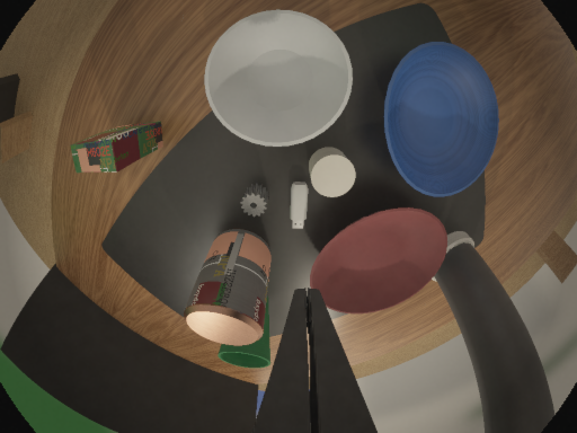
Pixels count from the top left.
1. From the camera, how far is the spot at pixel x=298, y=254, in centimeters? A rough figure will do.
25 centimeters.
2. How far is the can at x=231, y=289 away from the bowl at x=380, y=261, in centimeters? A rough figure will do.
19 centimeters.
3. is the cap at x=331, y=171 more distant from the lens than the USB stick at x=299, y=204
No.
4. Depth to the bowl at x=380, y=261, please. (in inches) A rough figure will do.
10 inches.
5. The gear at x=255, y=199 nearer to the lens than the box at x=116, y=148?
No.
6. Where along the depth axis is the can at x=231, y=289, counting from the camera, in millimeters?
158 millimeters.
